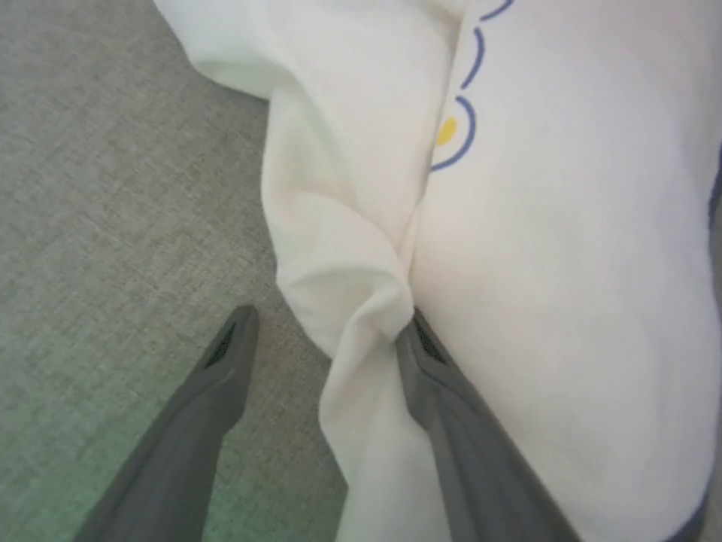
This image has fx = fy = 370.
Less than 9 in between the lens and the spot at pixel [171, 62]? Yes.
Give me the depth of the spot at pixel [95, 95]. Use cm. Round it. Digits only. 10
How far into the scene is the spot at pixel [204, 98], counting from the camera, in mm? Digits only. 111
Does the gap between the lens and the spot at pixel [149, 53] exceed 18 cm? No.
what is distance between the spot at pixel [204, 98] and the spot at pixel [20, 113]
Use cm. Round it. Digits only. 5
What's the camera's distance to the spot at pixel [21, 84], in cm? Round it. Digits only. 10
